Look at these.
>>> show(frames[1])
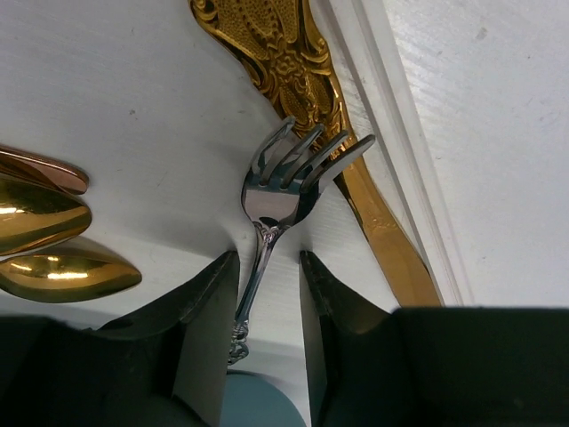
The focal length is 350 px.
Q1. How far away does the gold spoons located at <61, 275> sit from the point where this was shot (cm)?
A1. 14.1 cm.

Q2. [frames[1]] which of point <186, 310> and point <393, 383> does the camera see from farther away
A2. Point <186, 310>.

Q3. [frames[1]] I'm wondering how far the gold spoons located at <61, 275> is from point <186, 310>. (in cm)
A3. 8.9 cm.

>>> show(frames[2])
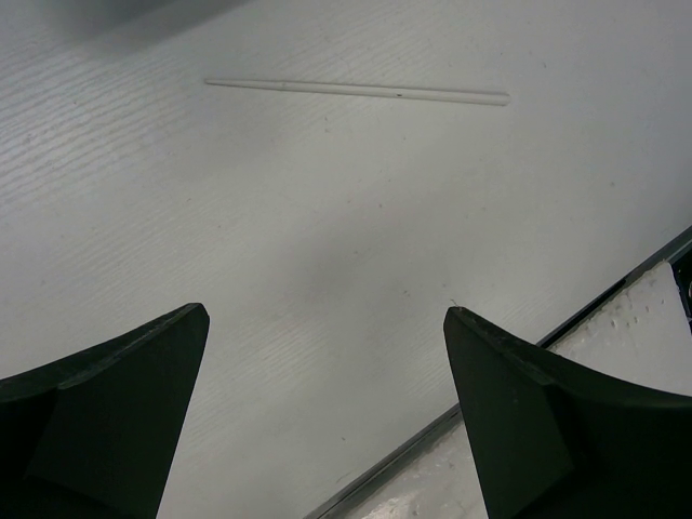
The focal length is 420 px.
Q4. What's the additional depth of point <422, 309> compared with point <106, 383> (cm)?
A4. 26.0 cm.

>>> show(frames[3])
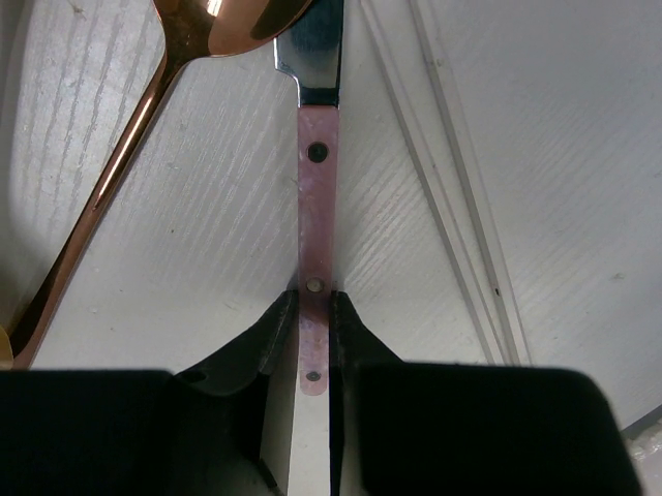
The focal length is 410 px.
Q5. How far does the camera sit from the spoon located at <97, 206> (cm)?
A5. 12.2 cm.

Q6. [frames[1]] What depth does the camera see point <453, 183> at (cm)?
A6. 12.1 cm.

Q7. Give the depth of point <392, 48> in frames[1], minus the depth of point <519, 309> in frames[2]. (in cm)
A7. -29.3 cm.

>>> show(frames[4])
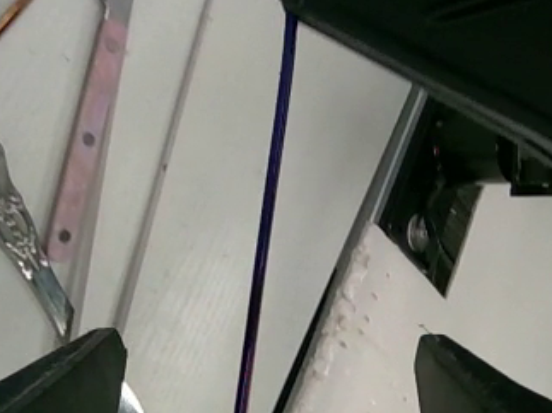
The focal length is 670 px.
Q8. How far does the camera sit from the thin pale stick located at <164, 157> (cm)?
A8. 34.8 cm.

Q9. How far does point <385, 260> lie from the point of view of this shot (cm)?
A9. 48.8 cm.

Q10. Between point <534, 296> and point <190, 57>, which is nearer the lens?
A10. Point <190, 57>.

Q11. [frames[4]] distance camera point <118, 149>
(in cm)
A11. 33.0 cm.

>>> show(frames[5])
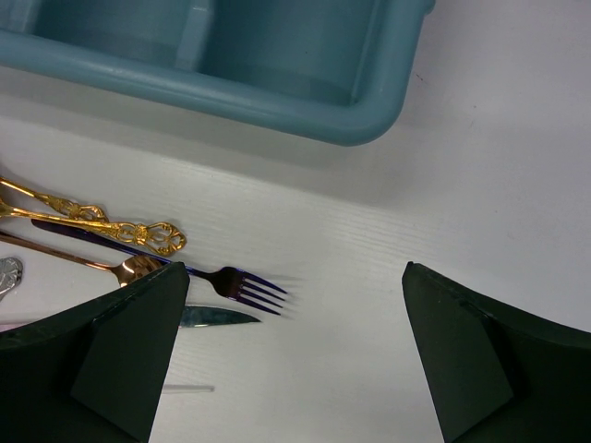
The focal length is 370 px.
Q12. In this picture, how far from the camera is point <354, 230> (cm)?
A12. 27.5 cm.

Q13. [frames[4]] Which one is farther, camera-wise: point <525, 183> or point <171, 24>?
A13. Point <525, 183>.

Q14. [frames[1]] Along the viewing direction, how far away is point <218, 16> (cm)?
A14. 7.9 cm.

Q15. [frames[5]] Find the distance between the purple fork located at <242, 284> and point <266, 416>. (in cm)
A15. 10.0 cm.

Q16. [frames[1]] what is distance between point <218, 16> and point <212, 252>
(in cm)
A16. 9.2 cm.

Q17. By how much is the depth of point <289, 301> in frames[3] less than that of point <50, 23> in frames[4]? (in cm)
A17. 17.3 cm.

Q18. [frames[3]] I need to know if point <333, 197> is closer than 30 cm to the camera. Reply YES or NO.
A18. YES.

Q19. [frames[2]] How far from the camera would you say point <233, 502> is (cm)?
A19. 32.7 cm.

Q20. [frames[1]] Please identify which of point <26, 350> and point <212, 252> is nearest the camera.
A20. Point <26, 350>.

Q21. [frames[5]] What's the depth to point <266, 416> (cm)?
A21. 27.1 cm.

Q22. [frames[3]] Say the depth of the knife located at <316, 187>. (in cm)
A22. 12.1 cm.

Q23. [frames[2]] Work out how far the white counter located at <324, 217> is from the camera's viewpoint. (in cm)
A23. 30.9 cm.

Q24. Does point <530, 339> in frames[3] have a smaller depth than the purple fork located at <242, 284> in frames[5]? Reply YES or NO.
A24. YES.

